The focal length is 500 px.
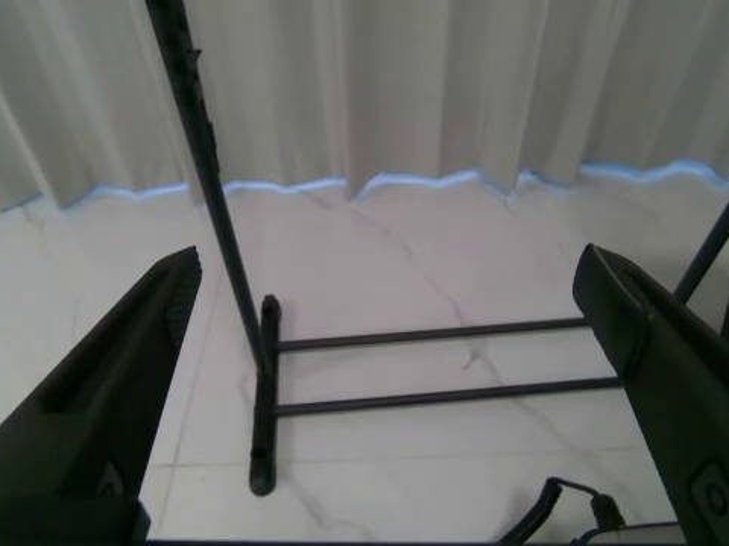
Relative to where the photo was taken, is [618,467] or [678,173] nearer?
[618,467]

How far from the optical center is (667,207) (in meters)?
1.29

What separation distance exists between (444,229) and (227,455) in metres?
0.74

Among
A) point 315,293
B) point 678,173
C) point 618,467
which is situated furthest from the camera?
point 678,173

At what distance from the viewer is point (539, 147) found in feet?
4.31

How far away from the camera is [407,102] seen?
4.100 ft

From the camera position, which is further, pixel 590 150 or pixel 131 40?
pixel 590 150

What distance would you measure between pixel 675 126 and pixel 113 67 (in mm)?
1425

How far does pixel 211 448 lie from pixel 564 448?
585mm

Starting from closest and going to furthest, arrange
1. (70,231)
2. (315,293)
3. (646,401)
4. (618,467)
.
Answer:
(646,401) → (618,467) → (315,293) → (70,231)

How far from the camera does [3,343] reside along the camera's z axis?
38.64 inches

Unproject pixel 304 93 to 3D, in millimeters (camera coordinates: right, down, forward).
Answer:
(-148, -449, 1219)

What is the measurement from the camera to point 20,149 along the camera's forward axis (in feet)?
4.11

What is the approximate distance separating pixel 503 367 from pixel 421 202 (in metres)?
0.55

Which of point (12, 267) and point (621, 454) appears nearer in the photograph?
point (621, 454)

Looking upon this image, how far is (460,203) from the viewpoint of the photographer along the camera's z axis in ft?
4.33

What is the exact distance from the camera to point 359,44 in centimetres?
112.8

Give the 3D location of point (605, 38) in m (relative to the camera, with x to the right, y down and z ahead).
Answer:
(0.540, -0.526, 1.108)

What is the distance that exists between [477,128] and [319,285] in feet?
2.01

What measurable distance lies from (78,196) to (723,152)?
1.77m

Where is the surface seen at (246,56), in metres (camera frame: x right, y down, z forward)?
(-0.279, -0.516, 1.156)

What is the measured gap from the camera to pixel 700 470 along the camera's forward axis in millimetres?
146

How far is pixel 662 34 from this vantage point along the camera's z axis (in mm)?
1138
